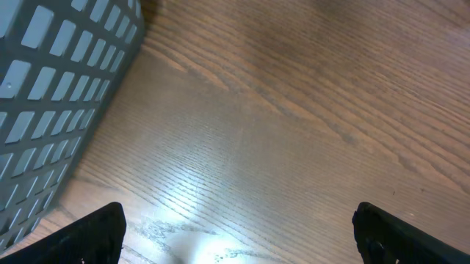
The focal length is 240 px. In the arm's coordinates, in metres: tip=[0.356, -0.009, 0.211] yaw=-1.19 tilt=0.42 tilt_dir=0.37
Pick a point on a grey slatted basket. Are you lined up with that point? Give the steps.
Grey slatted basket: at (70, 39)
Spot straight below the gripper: (234, 152)
Error right in the picture ≈ -0.124 m
Error up in the picture ≈ 0.099 m
Picture right, in the arm's axes = (cos(yaw), sin(yaw)) = (cos(-1.19), sin(-1.19)) = (0.372, -0.928)
Picture up, in the arm's axes = (-sin(yaw), cos(yaw)) = (0.928, 0.372)
Move = error right × picture right + error up × picture up = -0.124 × (0.372, -0.928) + 0.099 × (0.928, 0.372) = (0.046, 0.152) m
New position = tip + move = (0.356, -0.009) + (0.046, 0.152) = (0.402, 0.143) m
Distance to move = √(0.046² + 0.152²) = 0.159 m
Lined up (within 0.02 m)? 0.159 ≥ 0.02, so no
